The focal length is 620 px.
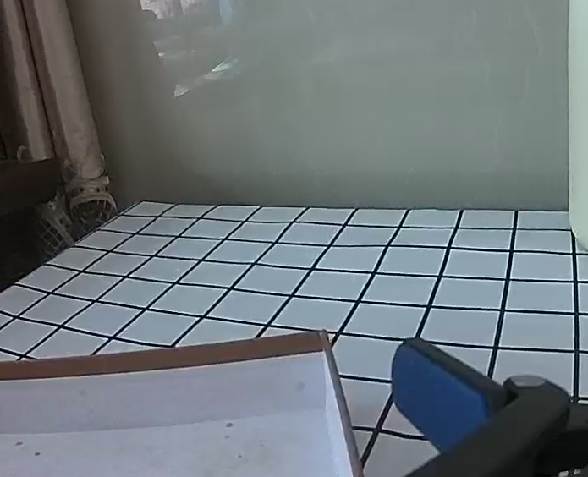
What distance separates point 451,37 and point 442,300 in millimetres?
233

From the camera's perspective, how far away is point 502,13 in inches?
18.76

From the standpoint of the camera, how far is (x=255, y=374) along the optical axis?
292 millimetres

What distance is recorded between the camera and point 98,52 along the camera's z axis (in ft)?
2.092

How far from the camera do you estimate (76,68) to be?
628mm

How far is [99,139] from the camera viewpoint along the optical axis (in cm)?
68.0

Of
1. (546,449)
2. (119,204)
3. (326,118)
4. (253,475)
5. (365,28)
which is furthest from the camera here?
(119,204)

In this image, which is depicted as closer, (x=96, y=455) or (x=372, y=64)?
(x=96, y=455)

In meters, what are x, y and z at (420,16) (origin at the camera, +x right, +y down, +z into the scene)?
(0.111, -0.184, 0.504)

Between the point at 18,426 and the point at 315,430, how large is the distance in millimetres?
155

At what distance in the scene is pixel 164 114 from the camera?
638 millimetres

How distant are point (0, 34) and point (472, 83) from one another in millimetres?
481

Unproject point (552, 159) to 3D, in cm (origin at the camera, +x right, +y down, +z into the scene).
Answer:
(22.2, -6.3, 50.5)

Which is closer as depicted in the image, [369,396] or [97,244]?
[369,396]

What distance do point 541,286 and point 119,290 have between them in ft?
0.990

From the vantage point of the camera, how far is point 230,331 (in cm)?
39.6

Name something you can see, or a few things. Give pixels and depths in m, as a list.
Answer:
- white black-gridded tiled bench (502,297): 0.387 m

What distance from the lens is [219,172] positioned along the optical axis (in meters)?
0.639
